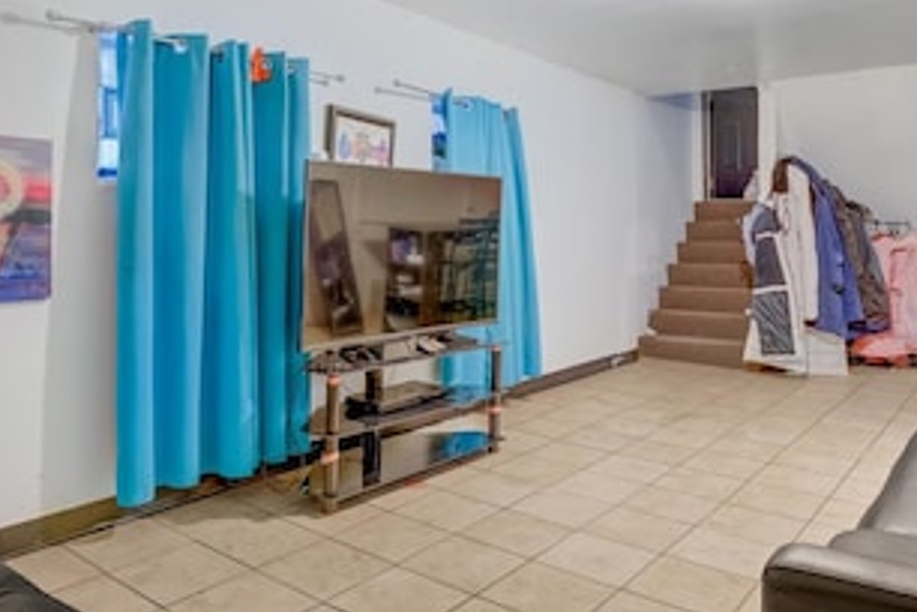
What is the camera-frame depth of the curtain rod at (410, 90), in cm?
435.9
